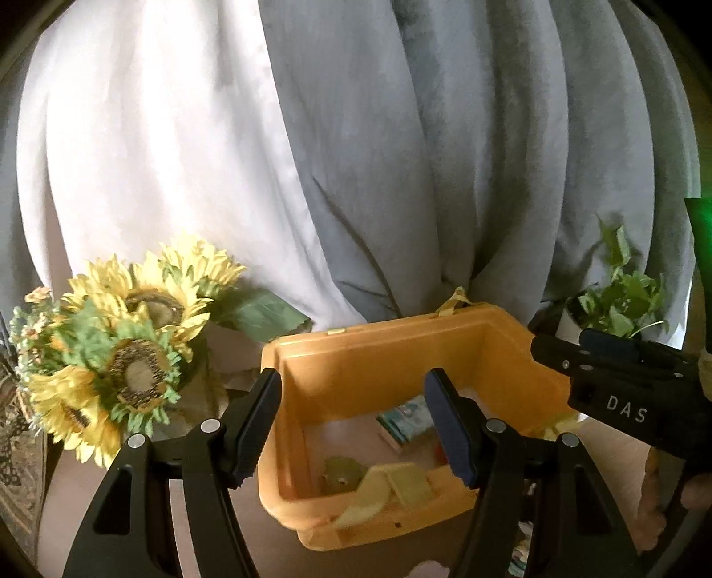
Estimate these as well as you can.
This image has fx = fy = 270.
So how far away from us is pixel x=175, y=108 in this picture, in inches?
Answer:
7.3 inches.
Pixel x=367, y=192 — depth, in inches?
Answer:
10.5 inches.
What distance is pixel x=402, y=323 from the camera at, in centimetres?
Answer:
30.4 centimetres.
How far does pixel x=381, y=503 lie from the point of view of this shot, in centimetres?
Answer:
12.8 centimetres.
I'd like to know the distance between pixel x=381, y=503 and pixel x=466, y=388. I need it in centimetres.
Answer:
28.5 centimetres.
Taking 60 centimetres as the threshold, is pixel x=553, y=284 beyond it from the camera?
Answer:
No.
